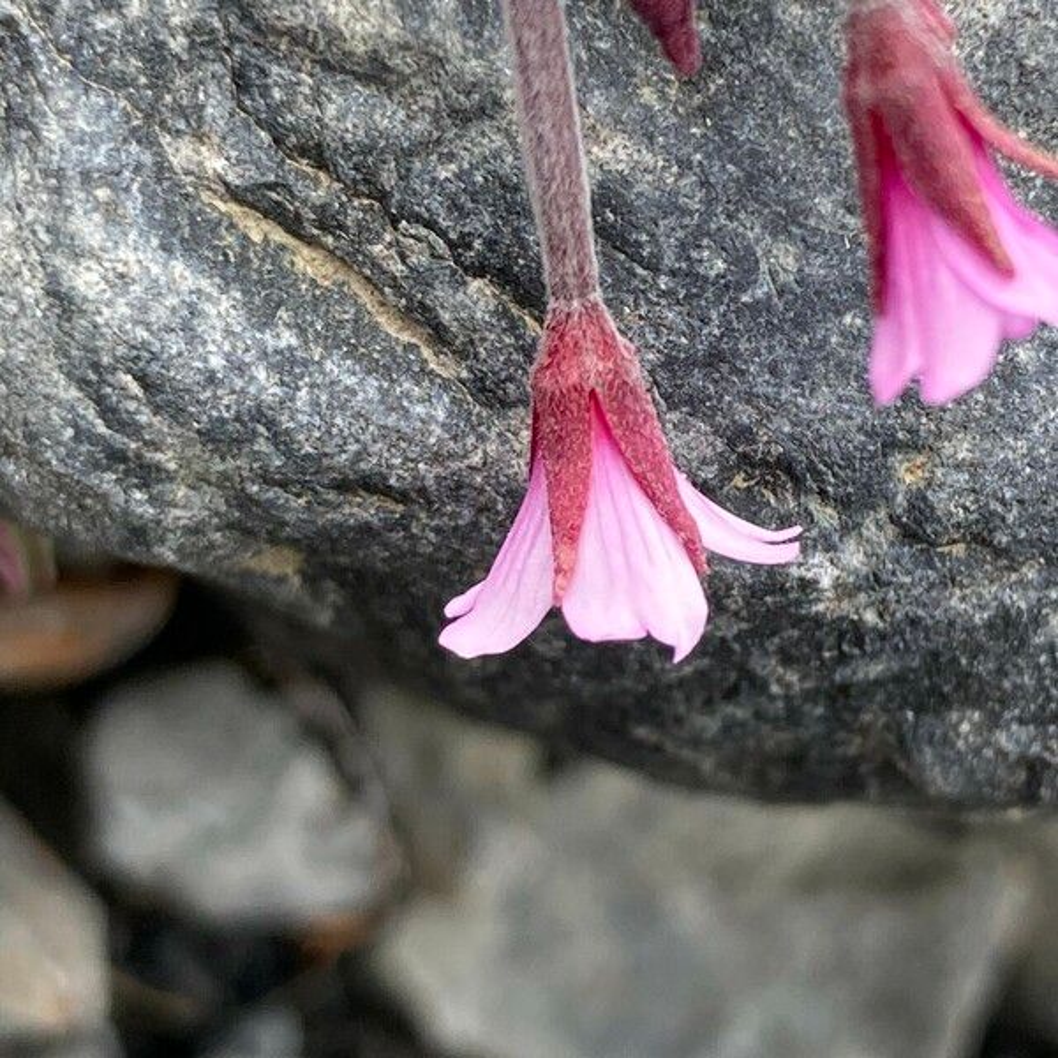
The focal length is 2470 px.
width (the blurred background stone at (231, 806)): 11 millimetres
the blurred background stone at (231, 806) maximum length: 17 millimetres
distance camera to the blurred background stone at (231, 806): 120 millimetres
